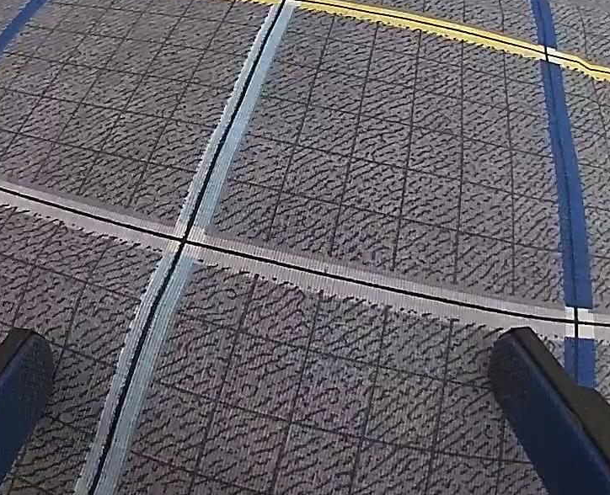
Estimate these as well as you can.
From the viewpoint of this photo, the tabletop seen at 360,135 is 14.9 cm away.
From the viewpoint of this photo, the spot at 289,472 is 10.3 cm away.
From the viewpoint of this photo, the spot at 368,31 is 17.4 cm away.
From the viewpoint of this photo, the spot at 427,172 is 14.3 cm away.
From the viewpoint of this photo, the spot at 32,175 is 13.6 cm away.
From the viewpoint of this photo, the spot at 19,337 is 9.7 cm away.
